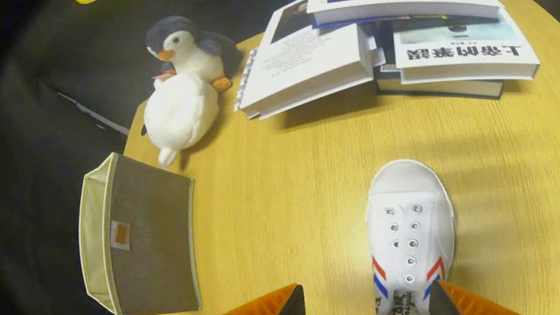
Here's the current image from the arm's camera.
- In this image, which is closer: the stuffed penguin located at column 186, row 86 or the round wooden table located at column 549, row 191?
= round wooden table
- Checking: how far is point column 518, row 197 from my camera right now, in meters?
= 0.18
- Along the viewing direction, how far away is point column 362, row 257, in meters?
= 0.26
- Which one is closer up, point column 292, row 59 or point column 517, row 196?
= point column 517, row 196
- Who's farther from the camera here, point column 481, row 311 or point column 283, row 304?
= point column 283, row 304
